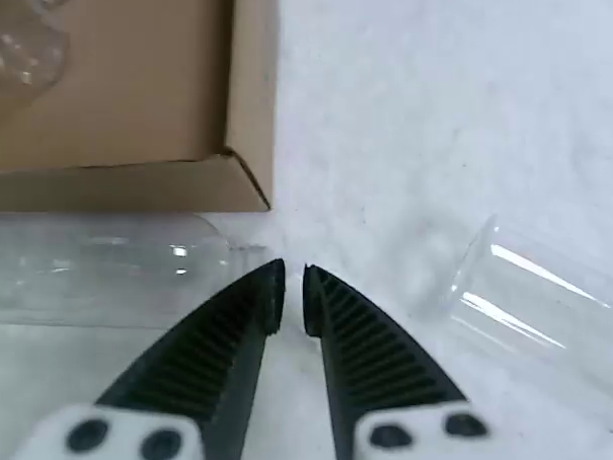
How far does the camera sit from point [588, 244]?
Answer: about 18.6 cm
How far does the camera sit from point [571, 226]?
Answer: about 18.8 cm
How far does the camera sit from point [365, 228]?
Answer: about 19.3 cm
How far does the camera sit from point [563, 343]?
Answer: about 17.7 cm
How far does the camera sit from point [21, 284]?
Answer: about 19.5 cm
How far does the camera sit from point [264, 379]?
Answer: about 17.6 cm
